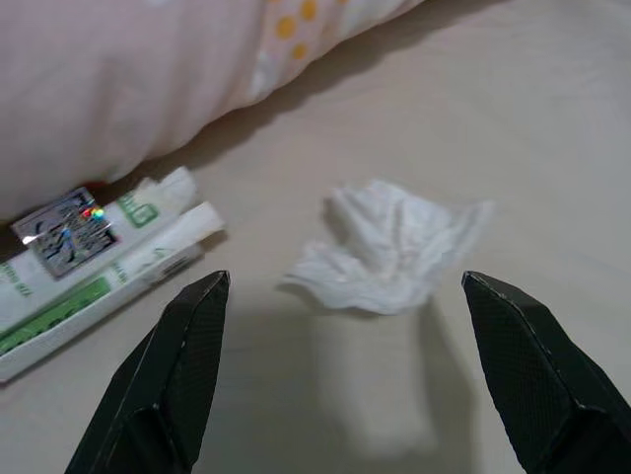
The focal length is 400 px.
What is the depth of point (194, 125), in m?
0.15
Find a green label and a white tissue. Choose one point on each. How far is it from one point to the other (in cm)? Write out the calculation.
Green label: at (141, 214), depth ≈ 14.2 cm
White tissue: at (406, 237), depth ≈ 14.4 cm
Difference in the image plane ≈ 9.5 cm
Depth difference = 14.4 − 14.2 = 0.2 cm
Straight-line distance = √(difference in the image plane² + depth difference²) = √(9.5² + 0.2²) = 9.5 cm
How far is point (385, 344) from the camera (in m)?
0.14
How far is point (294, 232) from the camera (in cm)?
15.6
